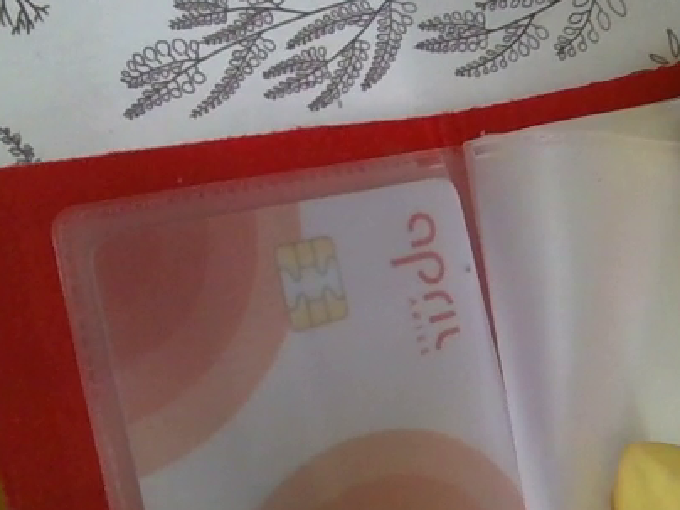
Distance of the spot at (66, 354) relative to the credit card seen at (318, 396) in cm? 3.5 centimetres
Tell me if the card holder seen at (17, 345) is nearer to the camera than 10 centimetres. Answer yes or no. yes
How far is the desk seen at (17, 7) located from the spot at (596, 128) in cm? 9.5 centimetres
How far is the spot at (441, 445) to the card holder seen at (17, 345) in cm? 6.1 centimetres
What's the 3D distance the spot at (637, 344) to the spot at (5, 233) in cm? 9.4 centimetres
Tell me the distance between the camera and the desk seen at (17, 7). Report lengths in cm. 10.1 centimetres
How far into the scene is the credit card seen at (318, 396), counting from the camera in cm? 9.4 centimetres
